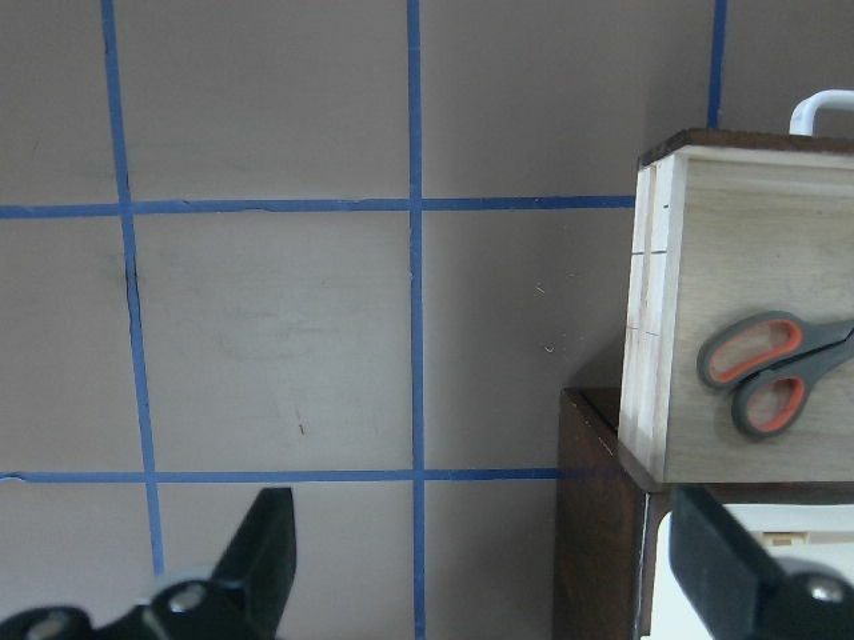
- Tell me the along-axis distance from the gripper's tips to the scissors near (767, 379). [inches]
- About 9.6 in
